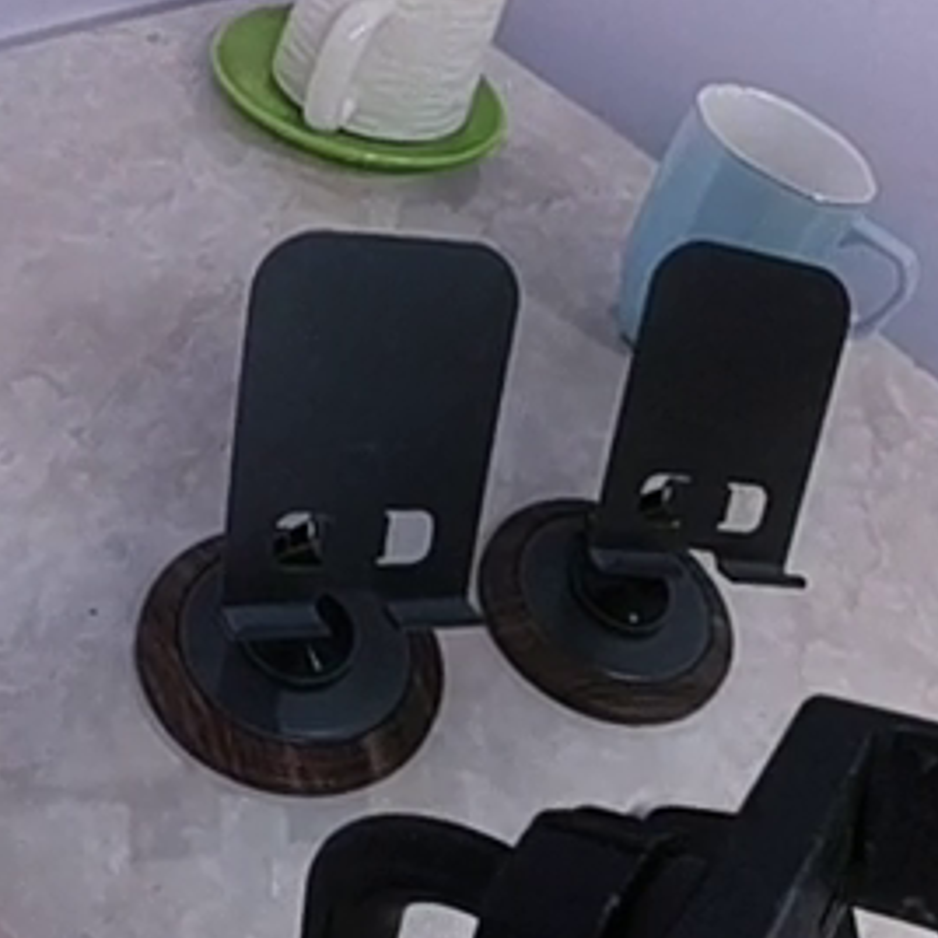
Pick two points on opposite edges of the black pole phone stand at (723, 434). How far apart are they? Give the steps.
Real span ≈ 15.8 cm
Edges: (560, 698), (825, 270)
Span in pixels = √((825 − 560)² + (698 − 270)²) = 503 px
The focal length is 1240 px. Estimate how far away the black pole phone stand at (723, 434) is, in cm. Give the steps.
Distance from the camera = focal length × real span ÷ span in pixels = 1240 × 15.8 ÷ 503 = 39.0 cm
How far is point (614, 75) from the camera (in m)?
0.731
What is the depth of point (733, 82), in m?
0.697
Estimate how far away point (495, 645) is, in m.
0.400
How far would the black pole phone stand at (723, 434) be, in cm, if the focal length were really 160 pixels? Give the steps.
Distance from the camera = focal length × real span ÷ span in pixels = 160 × 15.8 ÷ 503 = 5.0 cm
